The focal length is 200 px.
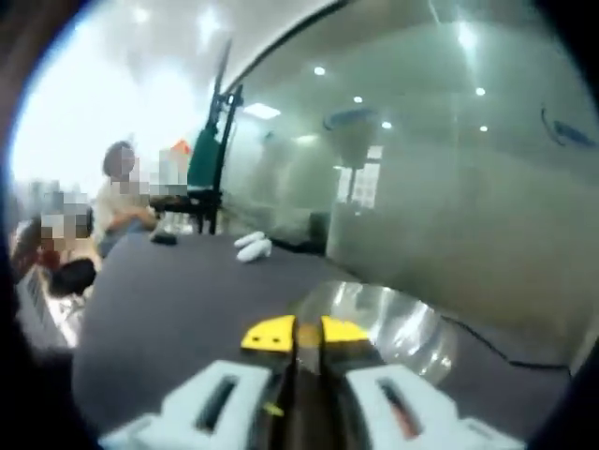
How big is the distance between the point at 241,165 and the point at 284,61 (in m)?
0.878

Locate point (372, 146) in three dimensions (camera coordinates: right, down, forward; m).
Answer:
(0.215, -0.266, 0.591)

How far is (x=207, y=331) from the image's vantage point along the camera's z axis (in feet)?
0.758

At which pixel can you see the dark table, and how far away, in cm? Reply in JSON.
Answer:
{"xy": [159, 309], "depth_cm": 23.4}

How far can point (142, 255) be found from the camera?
394 mm

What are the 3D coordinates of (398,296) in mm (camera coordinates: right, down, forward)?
(131, 102, 253)

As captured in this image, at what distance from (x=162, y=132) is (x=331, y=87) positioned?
3.206 metres

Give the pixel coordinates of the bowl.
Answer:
(379, 323)

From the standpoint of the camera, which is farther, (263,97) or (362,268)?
(263,97)

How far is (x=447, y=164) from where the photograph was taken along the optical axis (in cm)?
41.5

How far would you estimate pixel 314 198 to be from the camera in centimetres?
80.6

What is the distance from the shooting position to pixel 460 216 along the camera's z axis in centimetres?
39.8

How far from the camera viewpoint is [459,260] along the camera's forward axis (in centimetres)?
39.6

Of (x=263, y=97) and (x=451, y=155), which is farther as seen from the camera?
(x=263, y=97)

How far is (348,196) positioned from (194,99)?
3.325 meters

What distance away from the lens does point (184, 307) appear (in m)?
0.267

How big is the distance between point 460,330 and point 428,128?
533mm

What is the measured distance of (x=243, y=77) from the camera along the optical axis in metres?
1.660

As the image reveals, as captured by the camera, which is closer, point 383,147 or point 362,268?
point 383,147
